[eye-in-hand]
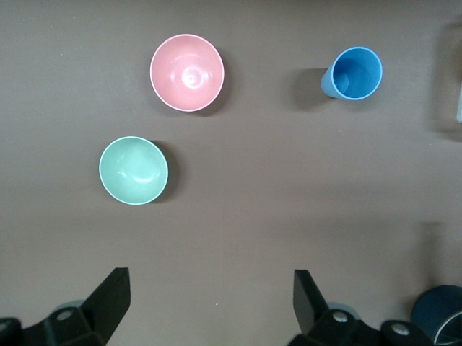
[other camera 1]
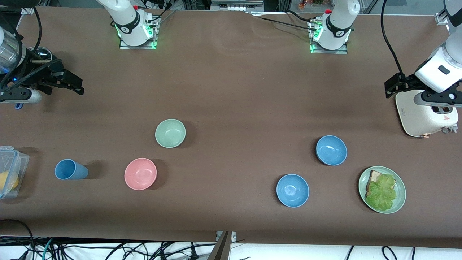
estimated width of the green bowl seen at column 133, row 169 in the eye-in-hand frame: 135 millimeters.
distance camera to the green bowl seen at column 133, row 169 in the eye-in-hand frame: 584 millimeters.
